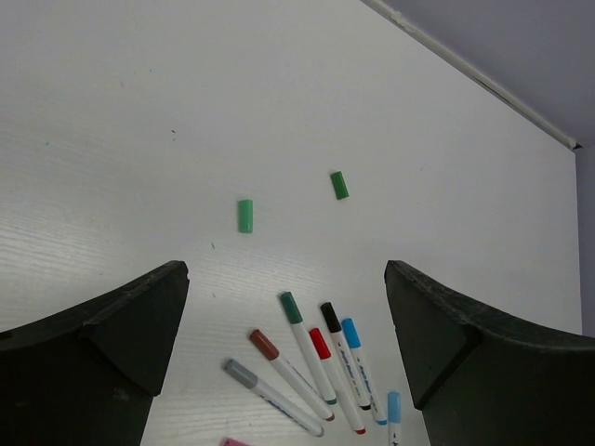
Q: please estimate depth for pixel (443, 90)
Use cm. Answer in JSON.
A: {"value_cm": 53.7}
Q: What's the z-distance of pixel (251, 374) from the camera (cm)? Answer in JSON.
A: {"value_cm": 32.1}
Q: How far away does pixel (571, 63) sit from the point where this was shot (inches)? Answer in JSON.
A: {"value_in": 22.3}
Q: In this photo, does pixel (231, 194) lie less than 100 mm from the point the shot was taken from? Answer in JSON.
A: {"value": false}
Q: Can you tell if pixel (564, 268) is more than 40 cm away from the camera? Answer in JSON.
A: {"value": true}
